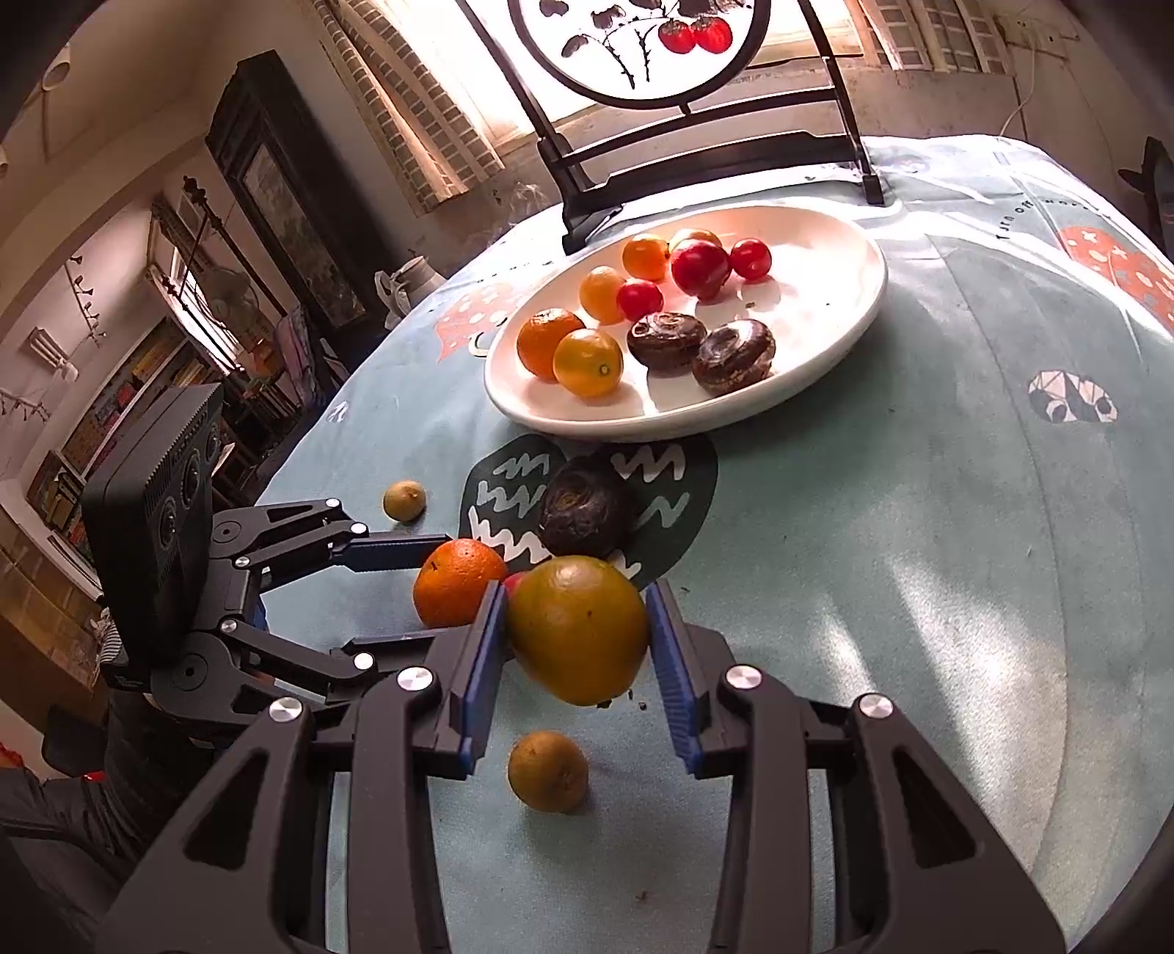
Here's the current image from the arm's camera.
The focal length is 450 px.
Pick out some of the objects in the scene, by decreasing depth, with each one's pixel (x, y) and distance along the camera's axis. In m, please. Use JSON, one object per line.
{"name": "dark wooden cabinet", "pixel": [287, 179], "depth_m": 1.093}
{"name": "white ceramic jug", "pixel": [408, 286], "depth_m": 1.016}
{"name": "black chair", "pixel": [588, 205], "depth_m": 0.485}
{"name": "yellow-orange tomato", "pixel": [645, 257], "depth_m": 0.305}
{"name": "yellow-orange tomato", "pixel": [598, 290], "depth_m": 0.289}
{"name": "red cherry tomato", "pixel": [636, 299], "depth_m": 0.270}
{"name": "yellow-orange tomato", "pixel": [538, 339], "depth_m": 0.265}
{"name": "small brown round fruit", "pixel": [403, 501], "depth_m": 0.263}
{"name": "red cherry tomato", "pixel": [751, 258], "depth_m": 0.251}
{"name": "yellow-orange tomato", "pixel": [588, 363], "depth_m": 0.226}
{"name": "white plate", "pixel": [826, 283], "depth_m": 0.226}
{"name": "dark brown mushroom", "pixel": [662, 341], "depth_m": 0.221}
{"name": "dark brown mushroom", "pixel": [739, 354], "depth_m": 0.184}
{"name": "small brown round fruit", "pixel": [547, 771], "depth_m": 0.114}

